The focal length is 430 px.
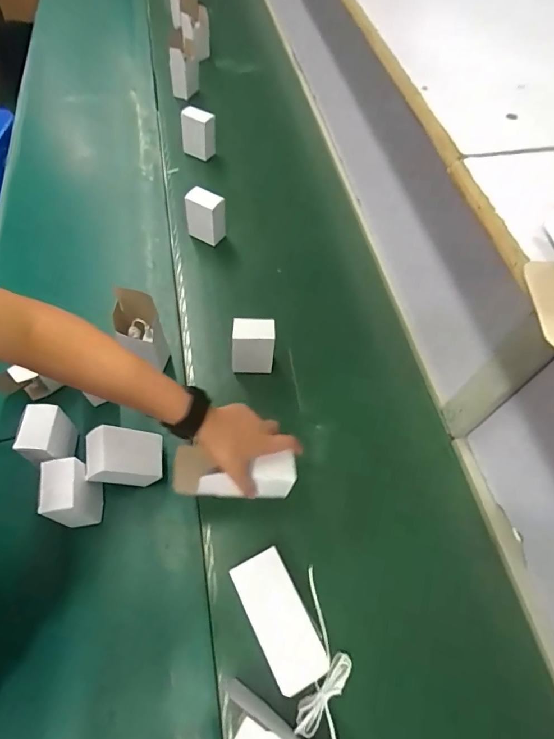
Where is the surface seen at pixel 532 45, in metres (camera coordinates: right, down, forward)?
(0.459, -0.584, 0.808)

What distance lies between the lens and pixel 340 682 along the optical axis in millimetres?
498

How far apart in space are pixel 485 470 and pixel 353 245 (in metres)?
0.573

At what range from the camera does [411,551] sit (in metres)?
0.554

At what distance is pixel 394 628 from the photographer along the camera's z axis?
0.520m

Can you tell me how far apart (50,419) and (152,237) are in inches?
20.29

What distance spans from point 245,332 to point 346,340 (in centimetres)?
52.6

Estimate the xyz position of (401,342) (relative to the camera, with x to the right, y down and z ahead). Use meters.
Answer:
(0.308, -0.068, 1.094)

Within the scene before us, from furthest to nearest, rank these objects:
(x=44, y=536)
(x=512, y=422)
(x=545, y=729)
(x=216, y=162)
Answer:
(x=216, y=162) → (x=44, y=536) → (x=512, y=422) → (x=545, y=729)

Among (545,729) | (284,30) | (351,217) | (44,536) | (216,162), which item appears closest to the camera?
(545,729)

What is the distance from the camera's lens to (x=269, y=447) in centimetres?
52.6

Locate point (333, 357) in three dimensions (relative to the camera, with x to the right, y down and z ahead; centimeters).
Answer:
(15.0, -3.1, 117.1)

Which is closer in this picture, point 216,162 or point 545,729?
point 545,729

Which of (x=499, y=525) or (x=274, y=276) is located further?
(x=274, y=276)

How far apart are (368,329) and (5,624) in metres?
0.931

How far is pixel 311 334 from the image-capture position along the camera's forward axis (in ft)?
3.808

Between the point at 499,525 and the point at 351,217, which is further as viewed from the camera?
the point at 351,217

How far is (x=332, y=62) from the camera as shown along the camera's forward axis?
1.264 meters

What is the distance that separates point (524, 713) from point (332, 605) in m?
0.216

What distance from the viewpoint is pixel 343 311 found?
110.4 centimetres

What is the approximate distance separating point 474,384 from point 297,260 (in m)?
0.574

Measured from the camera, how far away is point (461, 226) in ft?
3.799

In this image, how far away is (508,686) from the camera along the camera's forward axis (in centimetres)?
47.9
